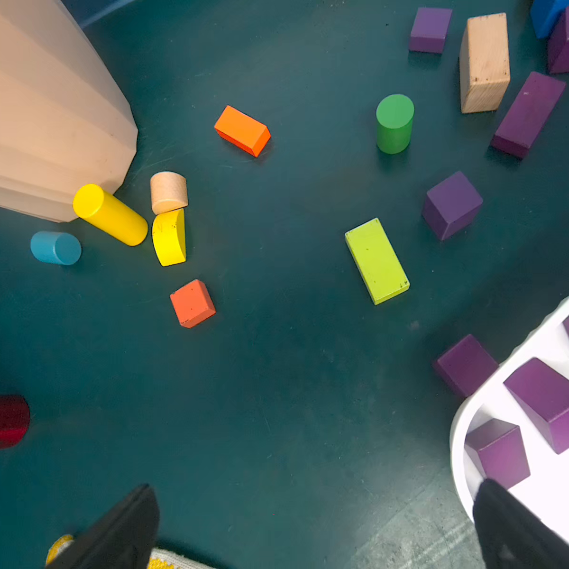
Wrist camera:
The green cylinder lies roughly 263 mm from the fingertips.
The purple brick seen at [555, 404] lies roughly 189 mm from the fingertips.
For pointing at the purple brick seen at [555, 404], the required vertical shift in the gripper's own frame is down.
